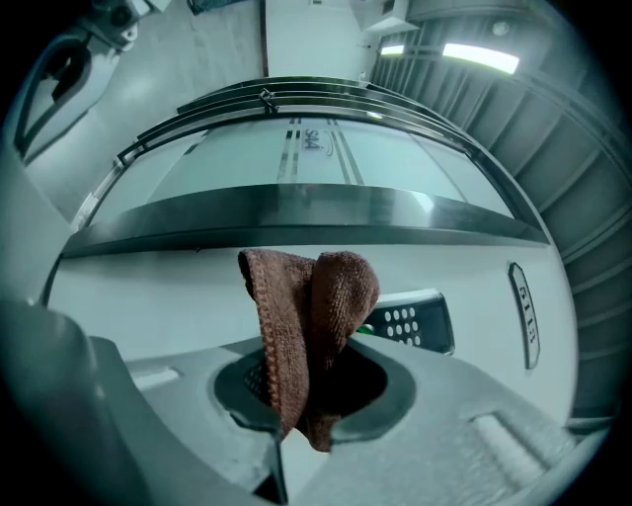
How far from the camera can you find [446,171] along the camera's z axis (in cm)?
48.2

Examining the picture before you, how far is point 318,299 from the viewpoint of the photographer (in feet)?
0.243

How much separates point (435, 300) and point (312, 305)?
0.476 ft

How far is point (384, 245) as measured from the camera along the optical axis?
0.205m

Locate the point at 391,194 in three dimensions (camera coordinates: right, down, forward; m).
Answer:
(0.118, -0.090, 0.213)

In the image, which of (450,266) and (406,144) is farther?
(406,144)

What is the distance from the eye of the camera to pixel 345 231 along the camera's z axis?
0.179 meters

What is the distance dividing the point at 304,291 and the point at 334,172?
0.378 metres

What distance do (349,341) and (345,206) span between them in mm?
159

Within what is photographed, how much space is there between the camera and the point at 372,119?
0.636m

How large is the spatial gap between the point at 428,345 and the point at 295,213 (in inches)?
7.89

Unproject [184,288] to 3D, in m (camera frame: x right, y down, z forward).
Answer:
(-0.163, 0.045, 0.145)

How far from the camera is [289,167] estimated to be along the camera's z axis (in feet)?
1.234

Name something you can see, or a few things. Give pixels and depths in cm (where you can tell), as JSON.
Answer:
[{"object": "keypad", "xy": [416, 320], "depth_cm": 12.3}, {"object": "small number plate", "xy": [524, 316]}, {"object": "cloth", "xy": [311, 316], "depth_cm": 7.3}]

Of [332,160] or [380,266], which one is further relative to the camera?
[332,160]

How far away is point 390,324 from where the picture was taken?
120mm

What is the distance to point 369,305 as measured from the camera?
7.6cm

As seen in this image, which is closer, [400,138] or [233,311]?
[233,311]
